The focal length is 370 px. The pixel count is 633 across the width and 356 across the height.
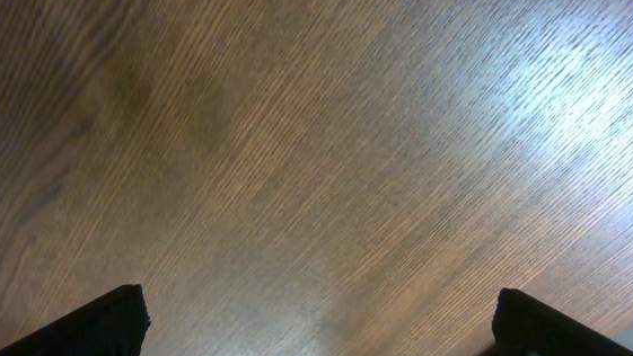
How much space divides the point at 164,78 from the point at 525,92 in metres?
0.195

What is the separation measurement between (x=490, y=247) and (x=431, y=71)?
0.124 m

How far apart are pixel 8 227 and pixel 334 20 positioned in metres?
0.237

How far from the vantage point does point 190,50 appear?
18.7 cm

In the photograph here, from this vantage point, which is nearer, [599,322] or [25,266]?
[25,266]

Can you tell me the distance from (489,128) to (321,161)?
0.318 ft

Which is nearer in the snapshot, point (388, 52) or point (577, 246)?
point (388, 52)

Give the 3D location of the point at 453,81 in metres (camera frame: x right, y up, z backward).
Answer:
(0.073, 0.052, -0.195)

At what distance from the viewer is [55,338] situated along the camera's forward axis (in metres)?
0.066

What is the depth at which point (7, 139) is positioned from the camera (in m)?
0.206

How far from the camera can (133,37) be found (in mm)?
184

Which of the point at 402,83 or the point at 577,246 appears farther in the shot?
the point at 577,246

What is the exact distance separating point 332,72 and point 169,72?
8.6cm

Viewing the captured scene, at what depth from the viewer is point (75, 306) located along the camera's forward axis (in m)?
0.258

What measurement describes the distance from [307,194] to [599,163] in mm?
175

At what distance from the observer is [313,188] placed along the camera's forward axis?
0.723ft

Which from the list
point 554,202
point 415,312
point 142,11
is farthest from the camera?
point 415,312

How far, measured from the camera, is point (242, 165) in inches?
8.41

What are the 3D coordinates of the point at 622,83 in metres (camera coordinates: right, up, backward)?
(0.166, 0.051, -0.195)

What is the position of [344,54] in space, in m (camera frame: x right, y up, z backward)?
(0.015, 0.064, -0.189)

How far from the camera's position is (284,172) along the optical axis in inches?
8.50

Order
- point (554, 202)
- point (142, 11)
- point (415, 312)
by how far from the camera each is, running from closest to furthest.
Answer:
point (142, 11) < point (554, 202) < point (415, 312)

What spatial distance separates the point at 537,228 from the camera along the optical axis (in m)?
0.234
